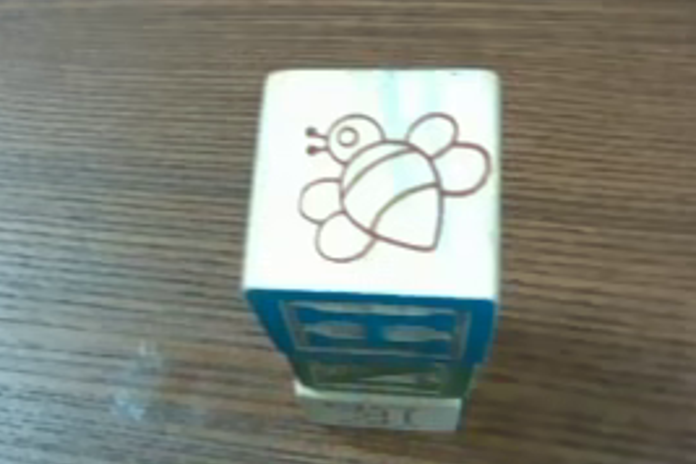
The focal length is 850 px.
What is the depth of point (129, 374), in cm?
19.3
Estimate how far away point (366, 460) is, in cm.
17.8
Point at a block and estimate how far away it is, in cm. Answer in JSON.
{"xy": [376, 178], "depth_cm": 10.5}
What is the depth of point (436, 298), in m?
0.099
